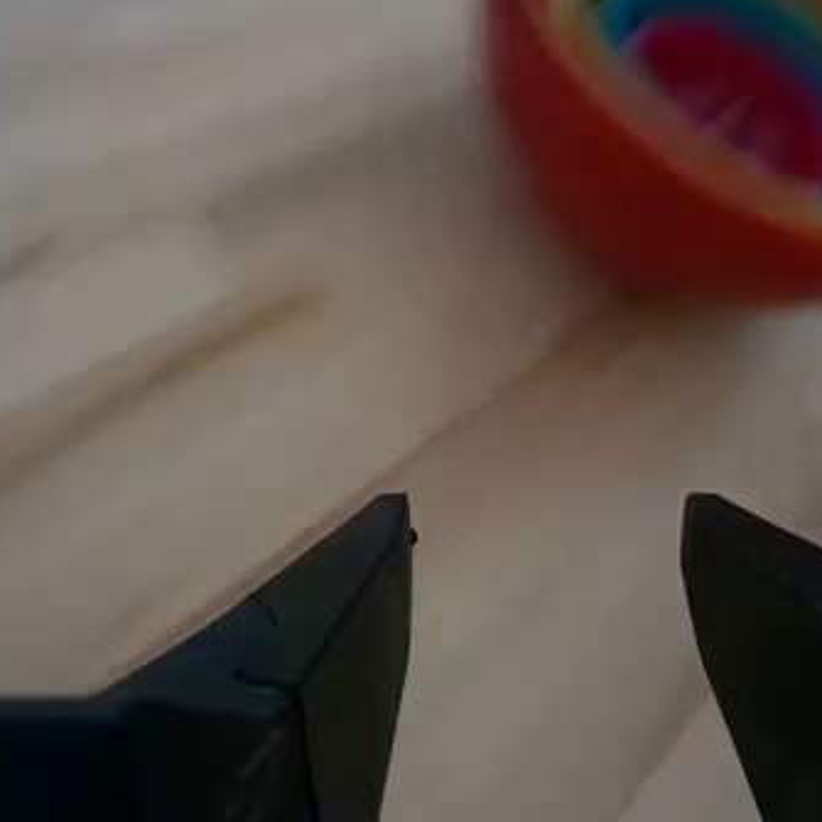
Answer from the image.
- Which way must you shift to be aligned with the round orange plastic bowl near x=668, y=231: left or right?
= right
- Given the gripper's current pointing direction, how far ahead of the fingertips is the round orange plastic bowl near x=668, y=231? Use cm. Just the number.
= 20.1
